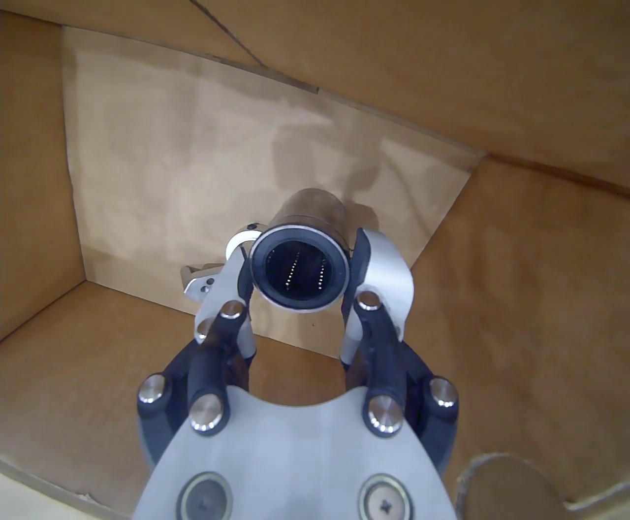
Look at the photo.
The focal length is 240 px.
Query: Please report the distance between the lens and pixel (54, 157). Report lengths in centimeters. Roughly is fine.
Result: approx. 17 centimeters
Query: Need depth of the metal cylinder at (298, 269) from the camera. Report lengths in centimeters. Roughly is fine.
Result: approx. 12 centimeters
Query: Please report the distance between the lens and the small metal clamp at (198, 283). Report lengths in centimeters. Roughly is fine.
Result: approx. 19 centimeters
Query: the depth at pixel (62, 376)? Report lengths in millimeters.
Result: approx. 159 millimeters
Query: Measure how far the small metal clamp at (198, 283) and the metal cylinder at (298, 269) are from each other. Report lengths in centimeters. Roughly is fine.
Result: approx. 11 centimeters
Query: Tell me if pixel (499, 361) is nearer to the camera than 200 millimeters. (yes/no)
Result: yes
